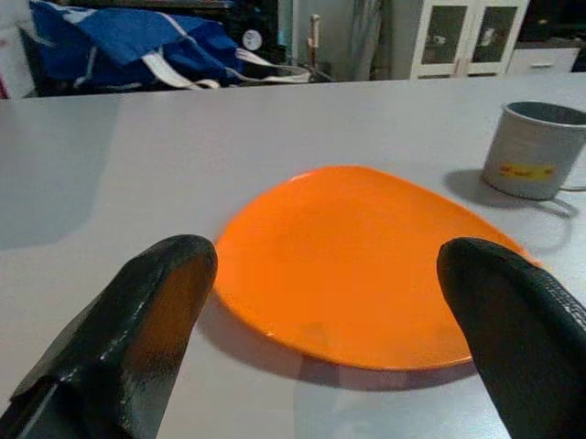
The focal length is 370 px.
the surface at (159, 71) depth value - 0.733 metres
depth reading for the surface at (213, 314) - 0.231 metres
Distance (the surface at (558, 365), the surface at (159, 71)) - 0.804 metres
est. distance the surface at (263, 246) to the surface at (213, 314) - 0.073 metres
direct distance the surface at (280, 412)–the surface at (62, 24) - 0.798 metres
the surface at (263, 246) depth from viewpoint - 0.287 metres
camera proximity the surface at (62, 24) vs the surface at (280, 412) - The surface at (280, 412)
